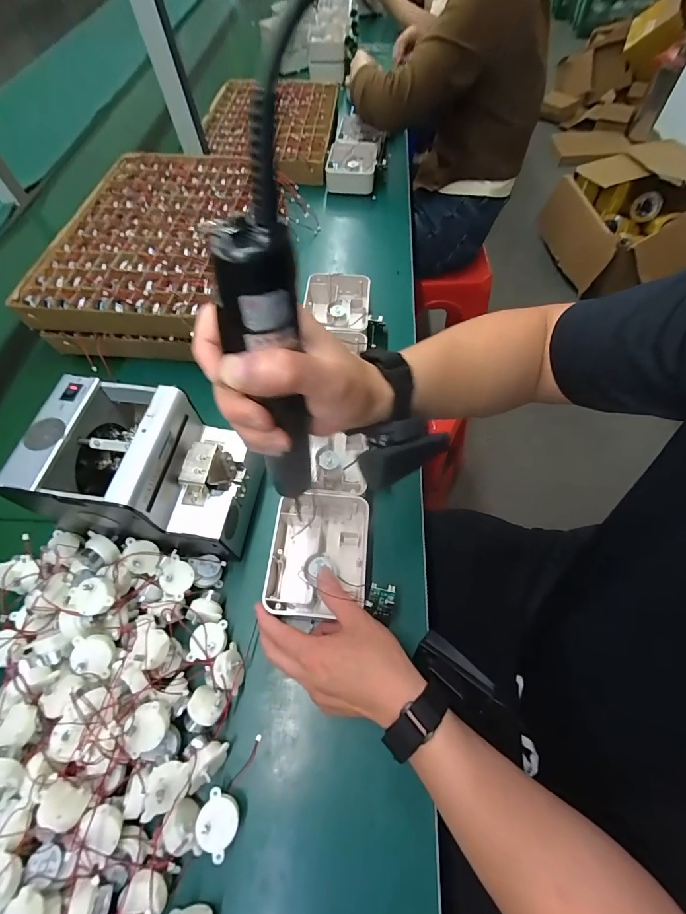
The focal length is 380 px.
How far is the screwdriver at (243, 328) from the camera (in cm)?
23.7
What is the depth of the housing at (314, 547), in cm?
40.7
